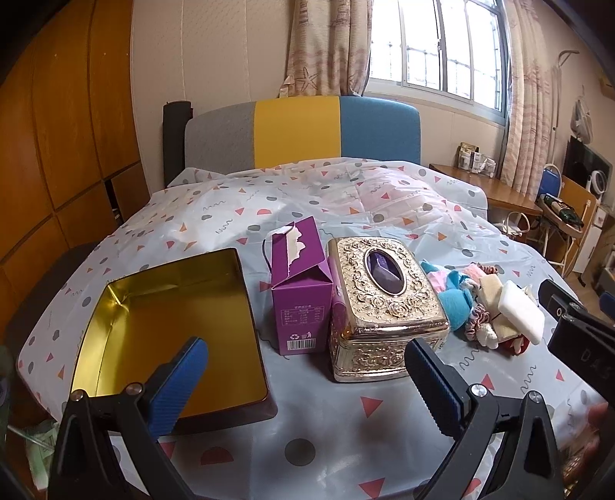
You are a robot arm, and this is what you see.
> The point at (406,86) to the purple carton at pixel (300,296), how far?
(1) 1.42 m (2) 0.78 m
1
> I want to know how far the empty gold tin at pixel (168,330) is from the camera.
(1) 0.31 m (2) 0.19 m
1
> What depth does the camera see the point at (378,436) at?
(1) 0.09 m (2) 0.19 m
2
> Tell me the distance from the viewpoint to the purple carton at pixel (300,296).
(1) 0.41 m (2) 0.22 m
2
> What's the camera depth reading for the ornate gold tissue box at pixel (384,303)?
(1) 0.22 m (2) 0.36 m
1
